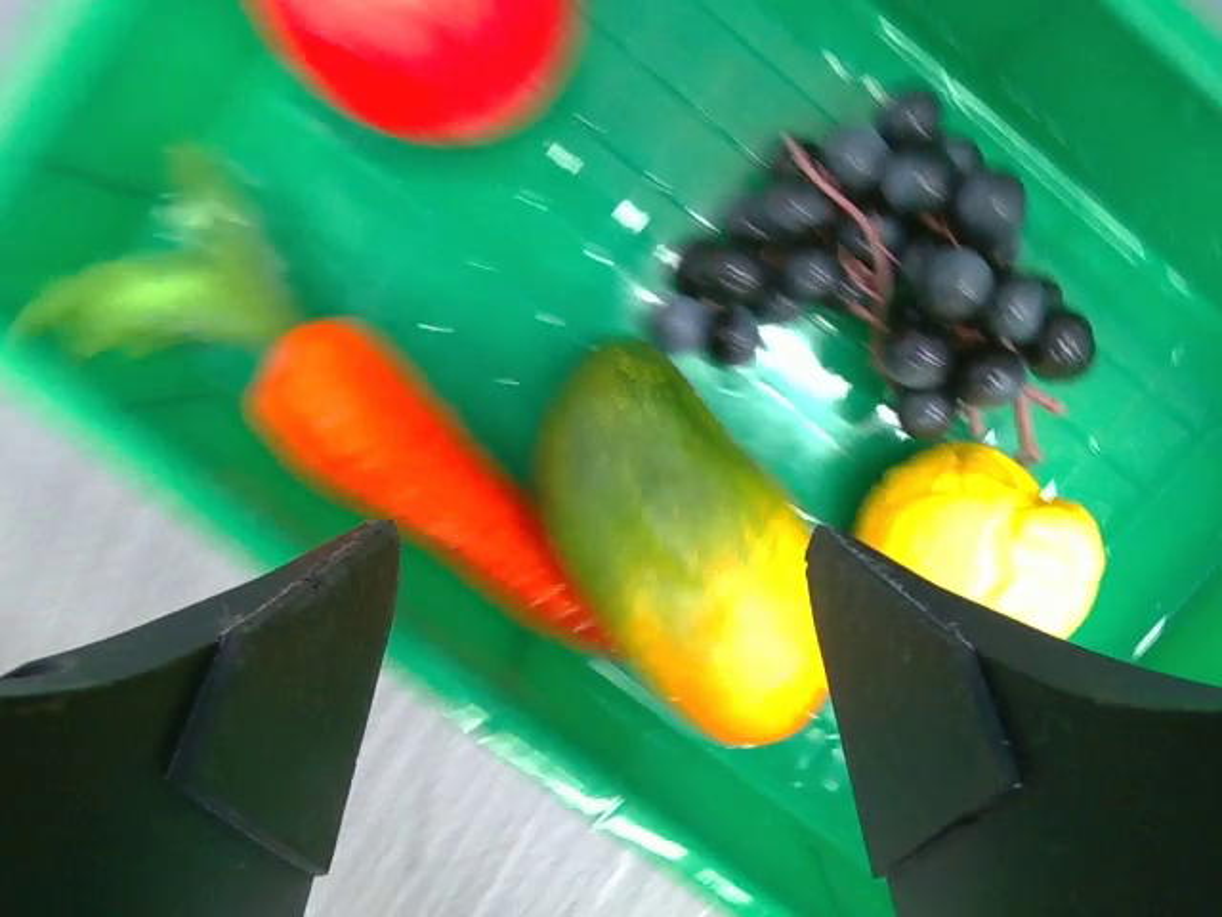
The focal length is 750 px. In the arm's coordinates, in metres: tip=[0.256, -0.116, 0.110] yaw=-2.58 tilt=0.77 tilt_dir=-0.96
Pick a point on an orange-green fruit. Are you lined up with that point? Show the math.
Orange-green fruit: at (680, 539)
Where the gripper would land, going straight down: (611, 505)
Offset right in the picture ~ 0.019 m
Offset up in the picture ~ -0.008 m
Picture right, in the arm's axes = (cos(yaw), sin(yaw)) = (cos(-2.58), sin(-2.58)) = (-0.846, -0.533)
Picture up, in the arm's axes = (-sin(yaw), cos(yaw)) = (0.533, -0.846)
Move = offset right * picture right + offset up * picture up = 0.019 * (-0.846, -0.533) + (-0.008) * (0.533, -0.846) = (-0.020, -0.003) m
Goal = tip + move = (0.256, -0.116) + (-0.020, -0.003) = (0.236, -0.119) m
Distance to move = sqrt((-0.020)**2 + (-0.003)**2) = 0.02022 m
Lined up (within 0.02 m)? 0.02022 >= 0.02, so no
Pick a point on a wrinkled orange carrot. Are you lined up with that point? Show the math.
Wrinkled orange carrot: at (337, 402)
Where the gripper would land, going straight down: (611, 505)
Offset right in the picture ~ -0.074 m
Offset up in the picture ~ 0.027 m
Picture right, in the arm's axes = (cos(yaw), sin(yaw)) = (cos(-2.58), sin(-2.58)) = (-0.846, -0.533)
Picture up, in the arm's axes = (-sin(yaw), cos(yaw)) = (0.533, -0.846)
Move = offset right * picture right + offset up * picture up = -0.074 * (-0.846, -0.533) + 0.027 * (0.533, -0.846) = (0.077, 0.017) m
Goal = tip + move = (0.256, -0.116) + (0.077, 0.017) = (0.333, -0.099) m
Distance to move = sqrt(0.077**2 + 0.017**2) = 0.079 m
Lined up (within 0.02 m)? 0.079 >= 0.02, so no
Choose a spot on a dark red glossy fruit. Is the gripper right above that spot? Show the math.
Dark red glossy fruit: at (430, 71)
Where the gripper would land, going straight down: (611, 505)
Offset right in the picture ~ -0.044 m
Offset up in the picture ~ 0.107 m
Picture right, in the arm's axes = (cos(yaw), sin(yaw)) = (cos(-2.58), sin(-2.58)) = (-0.846, -0.533)
Picture up, in the arm's axes = (-sin(yaw), cos(yaw)) = (0.533, -0.846)
Move = offset right * picture right + offset up * picture up = -0.044 * (-0.846, -0.533) + 0.107 * (0.533, -0.846) = (0.094, -0.067) m
Goal = tip + move = (0.256, -0.116) + (0.094, -0.067) = (0.350, -0.183) m
Distance to move = sqrt(0.094**2 + (-0.067)**2) = 0.115 m
Lined up (within 0.02 m)? 0.115 >= 0.02, so no
